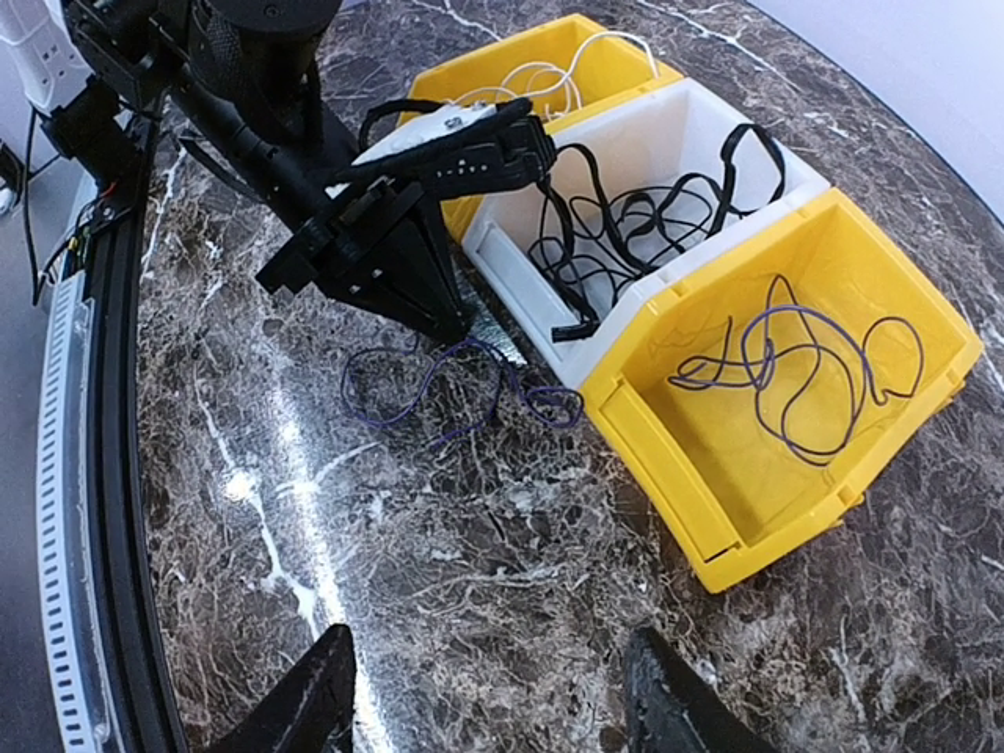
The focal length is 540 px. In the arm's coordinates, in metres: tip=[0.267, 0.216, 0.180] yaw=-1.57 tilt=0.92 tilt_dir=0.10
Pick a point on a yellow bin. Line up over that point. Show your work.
Yellow bin: at (684, 466)
Spot straight below the gripper: (536, 637)
Gap right in the picture: about 0.071 m
Gap up in the picture: about 0.071 m
Picture right, in the arm's axes = (cos(yaw), sin(yaw)) = (cos(-1.57), sin(-1.57)) = (0.001, -1.000)
Picture up, in the arm's axes = (-sin(yaw), cos(yaw)) = (1.000, 0.001)
Move = gap right * picture right + gap up * picture up = 0.071 * (0.001, -1.000) + 0.071 * (1.000, 0.001) = (0.071, -0.071) m
Target = tip + move = (0.267, 0.216) + (0.071, -0.071) = (0.338, 0.145) m
Distance to move = sqrt(0.071^2 + (-0.071)^2) = 0.100 m
Lined up to begin with (within 0.02 m)? 0.100 >= 0.02, so no
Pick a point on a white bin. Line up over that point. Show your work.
White bin: at (667, 134)
Spot straight below the gripper: (536, 637)
Gap right in the picture: about 0.102 m
Gap up in the picture: about 0.284 m
Picture right, in the arm's axes = (cos(yaw), sin(yaw)) = (cos(-1.57), sin(-1.57)) = (0.001, -1.000)
Picture up, in the arm's axes = (-sin(yaw), cos(yaw)) = (1.000, 0.001)
Move = gap right * picture right + gap up * picture up = 0.102 * (0.001, -1.000) + 0.284 * (1.000, 0.001) = (0.284, -0.102) m
Target = tip + move = (0.267, 0.216) + (0.284, -0.102) = (0.551, 0.114) m
Distance to move = sqrt(0.284^2 + (-0.102)^2) = 0.302 m
Lined up to begin with (within 0.02 m)? 0.302 >= 0.02, so no
